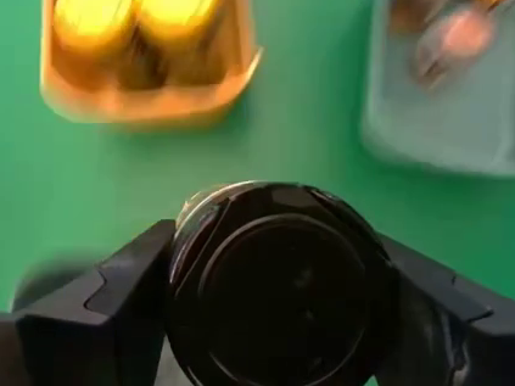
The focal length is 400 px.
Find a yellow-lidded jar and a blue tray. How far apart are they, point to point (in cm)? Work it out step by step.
Yellow-lidded jar: at (94, 22), depth ≈ 22.9 cm
Blue tray: at (499, 124), depth ≈ 31.1 cm
Difference across the image ≈ 30.2 cm
Depth difference = 31.1 - 22.9 = 8.2 cm
Straight-line distance = √(difference across the image² + depth difference²) = √(30.2² + 8.2²) = 31.3 cm
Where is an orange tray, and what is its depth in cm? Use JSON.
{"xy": [173, 105], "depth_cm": 25.4}
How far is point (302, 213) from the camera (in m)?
0.08
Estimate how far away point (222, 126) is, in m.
0.33
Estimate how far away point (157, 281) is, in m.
0.09
